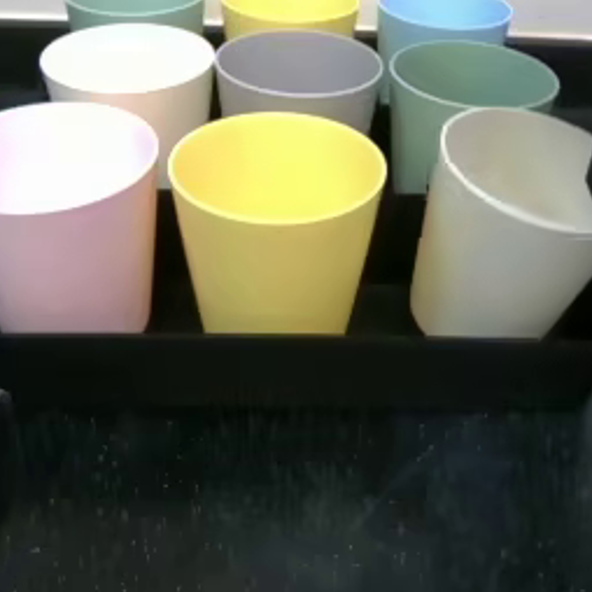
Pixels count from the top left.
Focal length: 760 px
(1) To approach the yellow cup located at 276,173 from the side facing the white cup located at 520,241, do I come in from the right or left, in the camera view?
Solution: right
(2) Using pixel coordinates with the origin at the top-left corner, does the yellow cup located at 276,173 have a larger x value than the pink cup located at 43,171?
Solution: yes
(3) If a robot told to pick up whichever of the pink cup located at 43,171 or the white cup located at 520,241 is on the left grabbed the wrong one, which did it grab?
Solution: the white cup
